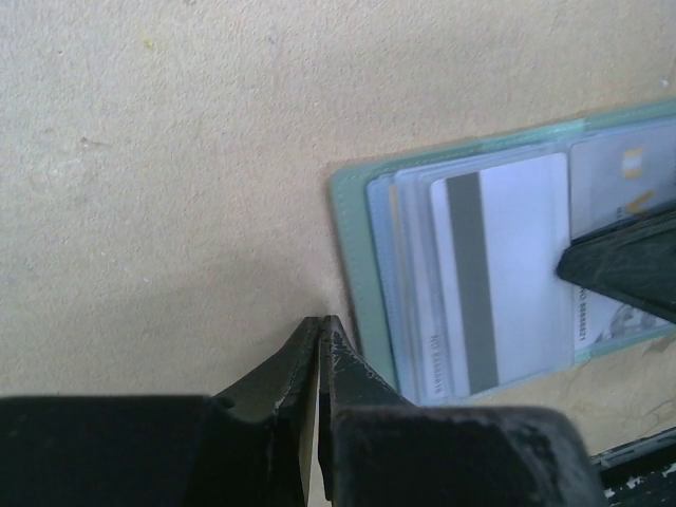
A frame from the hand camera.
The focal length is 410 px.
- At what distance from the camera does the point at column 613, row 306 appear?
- Around 175 millimeters
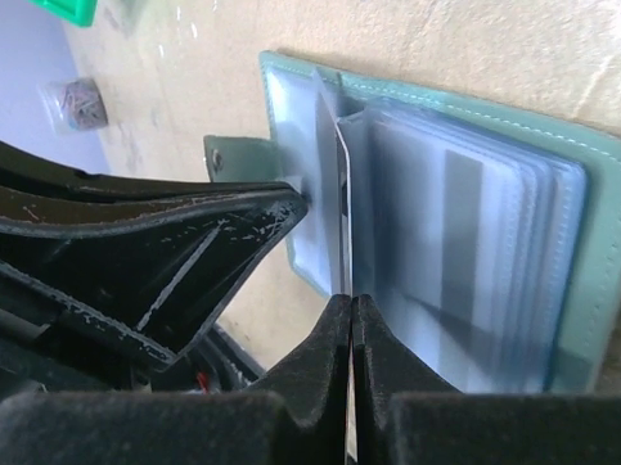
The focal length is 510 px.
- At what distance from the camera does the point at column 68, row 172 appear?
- Around 191 millimeters
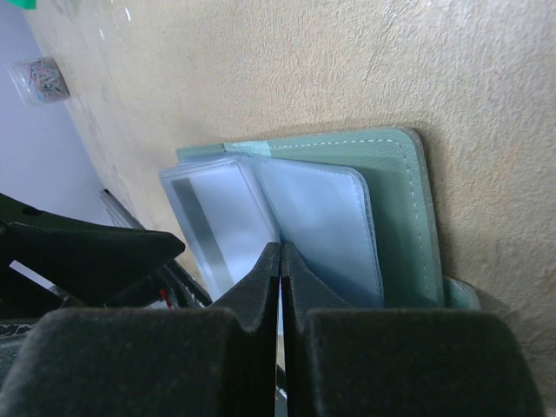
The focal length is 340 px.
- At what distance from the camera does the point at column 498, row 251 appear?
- Around 76 millimeters
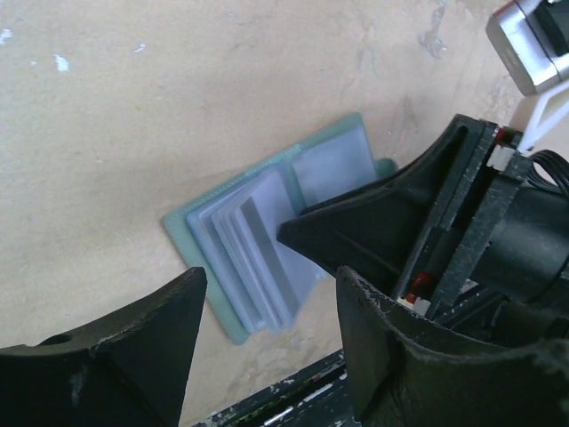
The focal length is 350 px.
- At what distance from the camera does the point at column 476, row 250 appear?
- Around 153 millimeters
